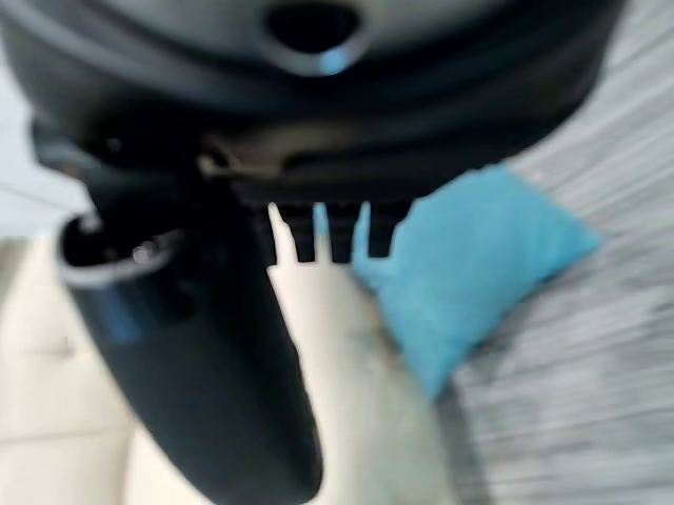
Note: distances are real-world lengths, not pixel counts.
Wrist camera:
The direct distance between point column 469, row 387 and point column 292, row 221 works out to 23.9 in.
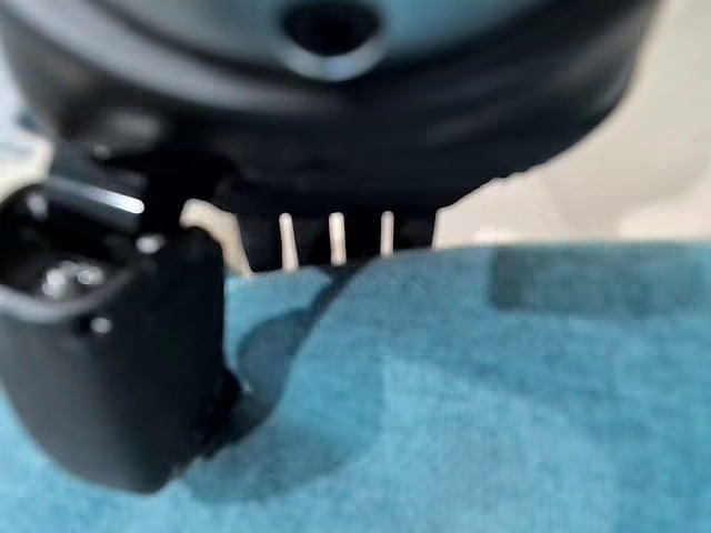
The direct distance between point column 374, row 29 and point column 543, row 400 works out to 3.1 in.
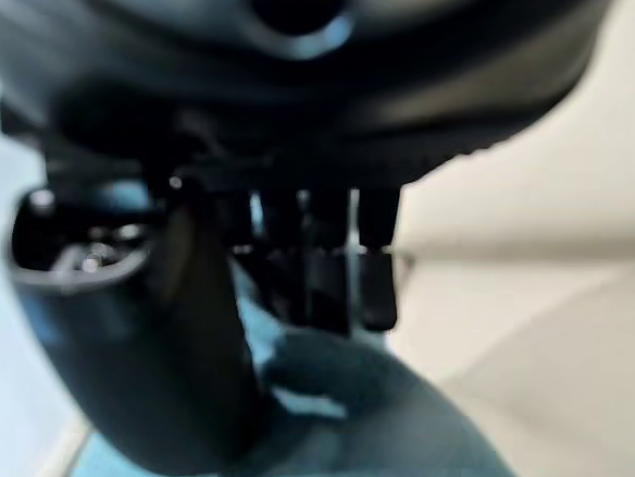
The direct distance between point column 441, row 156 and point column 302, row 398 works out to 2.7 in.
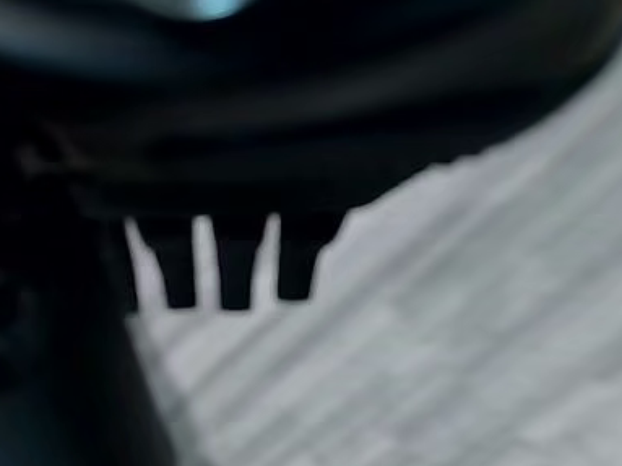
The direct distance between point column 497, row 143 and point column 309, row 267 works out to 2.8 in.
